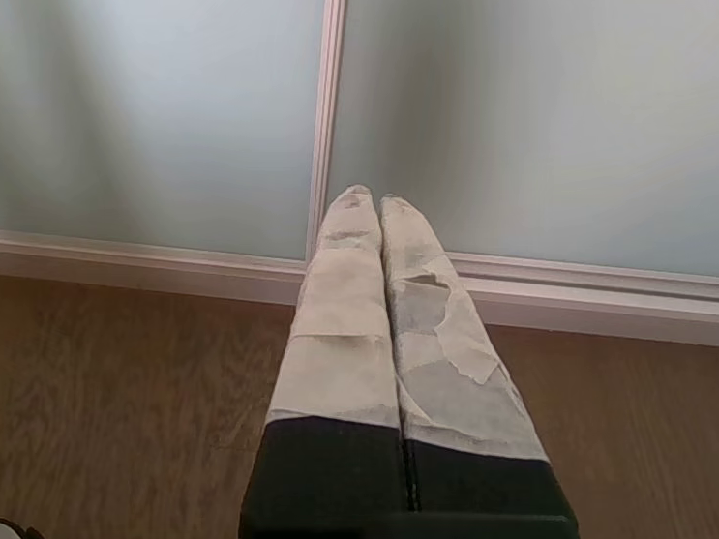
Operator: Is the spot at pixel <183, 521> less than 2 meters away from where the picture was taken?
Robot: yes
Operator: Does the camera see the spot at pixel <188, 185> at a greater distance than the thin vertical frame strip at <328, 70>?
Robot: yes
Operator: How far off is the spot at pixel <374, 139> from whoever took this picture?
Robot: 681 millimeters
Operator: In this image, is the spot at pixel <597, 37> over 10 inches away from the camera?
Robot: yes
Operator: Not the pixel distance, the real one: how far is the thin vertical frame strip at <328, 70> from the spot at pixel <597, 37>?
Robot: 248 millimeters
